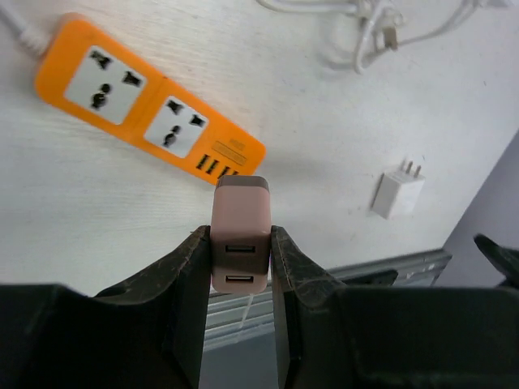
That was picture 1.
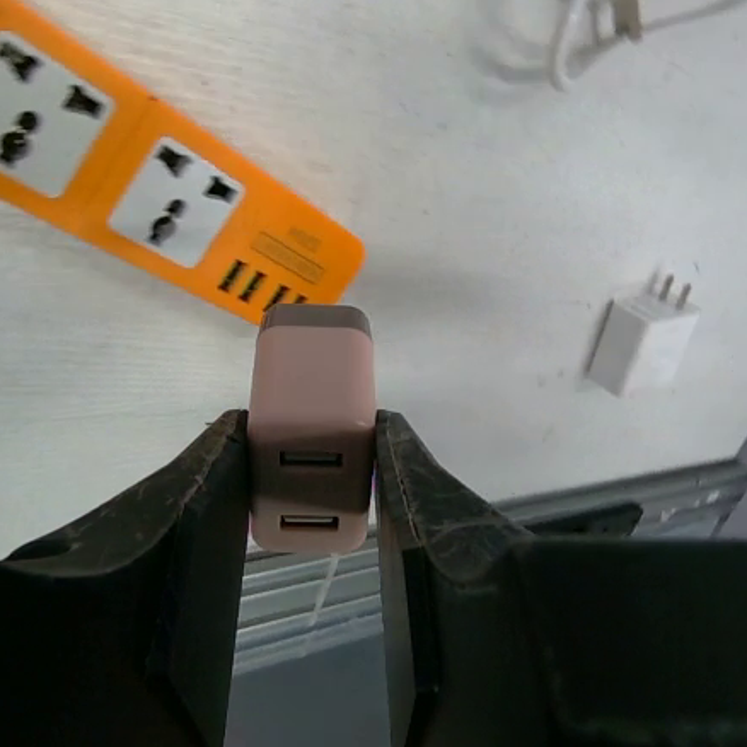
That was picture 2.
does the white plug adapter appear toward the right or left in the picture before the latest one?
Right.
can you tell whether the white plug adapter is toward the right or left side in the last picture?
Right.
